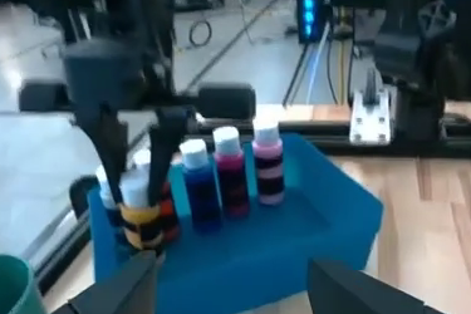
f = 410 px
Operator: I need to line up with the small purple bottle near column 269, row 161. How far sideways in cm? Number only. Positive means left.
Robot: -7.0
Operator: fingertips to the white cap near column 226, row 133 under 76 centimetres? Yes or no?
Robot: Yes.
Operator: How far does the hand need to go straight ahead to be even with the small purple bottle near column 269, row 161 in cm? Number only.
Robot: 33.9
